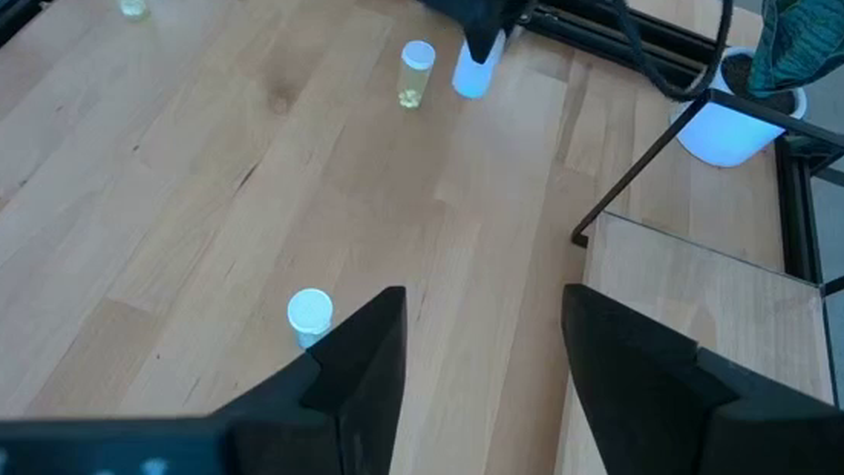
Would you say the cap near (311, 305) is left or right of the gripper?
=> left
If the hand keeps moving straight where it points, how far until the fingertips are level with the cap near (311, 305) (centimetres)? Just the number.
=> 16.7
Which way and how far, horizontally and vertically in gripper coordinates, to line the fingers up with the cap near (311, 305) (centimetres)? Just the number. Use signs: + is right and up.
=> [-9.1, -9.4]
